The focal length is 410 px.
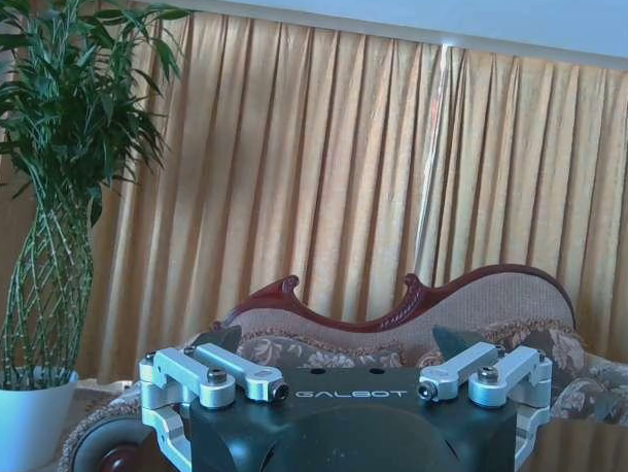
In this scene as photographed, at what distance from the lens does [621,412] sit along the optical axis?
48.77 inches

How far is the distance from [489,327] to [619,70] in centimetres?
200.9

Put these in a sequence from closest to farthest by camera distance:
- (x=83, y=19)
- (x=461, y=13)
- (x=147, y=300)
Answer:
(x=83, y=19), (x=461, y=13), (x=147, y=300)

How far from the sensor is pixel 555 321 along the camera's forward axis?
5.433 feet

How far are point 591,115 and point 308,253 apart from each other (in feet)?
6.434

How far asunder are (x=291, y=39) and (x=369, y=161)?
0.871 m

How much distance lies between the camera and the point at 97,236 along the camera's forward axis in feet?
7.848

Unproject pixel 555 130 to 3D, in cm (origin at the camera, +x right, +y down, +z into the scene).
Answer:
(150.2, -65.7, 249.7)

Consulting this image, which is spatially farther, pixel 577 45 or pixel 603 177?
pixel 603 177

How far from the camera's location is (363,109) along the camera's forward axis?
2.455 meters

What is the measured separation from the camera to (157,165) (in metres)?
2.409

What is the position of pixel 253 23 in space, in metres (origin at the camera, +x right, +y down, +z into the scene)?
(-0.363, -1.283, 2.446)

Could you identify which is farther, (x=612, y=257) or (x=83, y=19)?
(x=612, y=257)

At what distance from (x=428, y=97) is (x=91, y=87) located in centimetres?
180.6

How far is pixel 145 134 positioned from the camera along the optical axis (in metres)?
1.940

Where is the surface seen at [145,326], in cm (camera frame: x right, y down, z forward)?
(-98.8, 52.9, 237.8)

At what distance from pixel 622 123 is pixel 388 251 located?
1.691 m

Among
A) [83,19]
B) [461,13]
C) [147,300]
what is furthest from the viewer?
[147,300]

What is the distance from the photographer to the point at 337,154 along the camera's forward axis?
243.7cm

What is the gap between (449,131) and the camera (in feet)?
8.076

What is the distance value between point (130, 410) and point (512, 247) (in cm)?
227.5

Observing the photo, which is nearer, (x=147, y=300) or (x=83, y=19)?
(x=83, y=19)

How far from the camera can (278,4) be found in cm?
215.4
